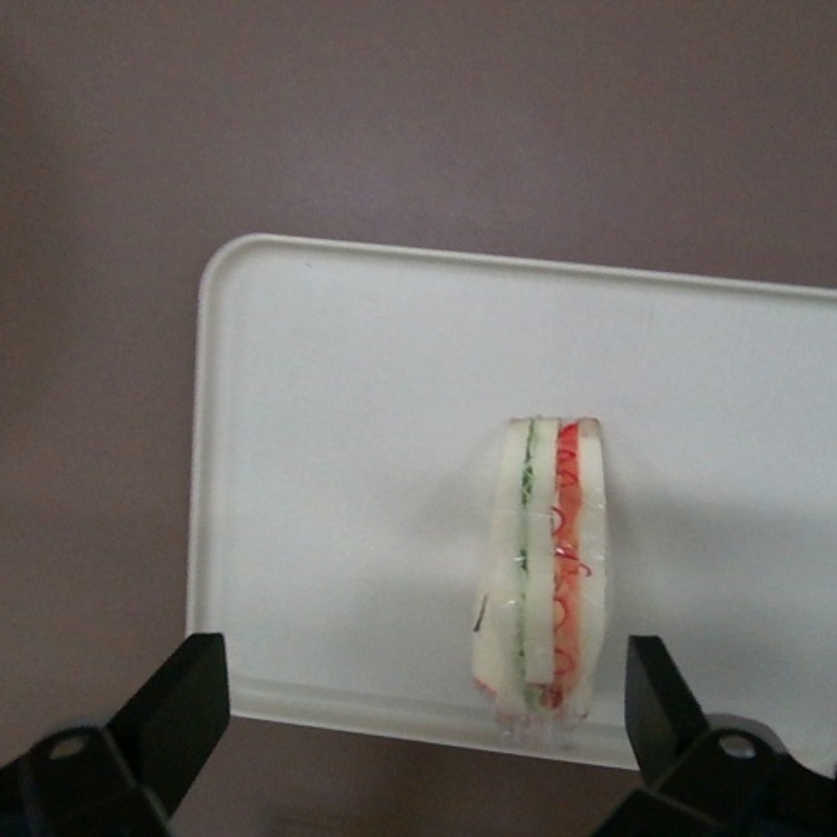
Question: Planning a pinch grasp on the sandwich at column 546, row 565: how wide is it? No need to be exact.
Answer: around 2 inches

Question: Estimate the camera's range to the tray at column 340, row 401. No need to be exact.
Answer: around 14 inches

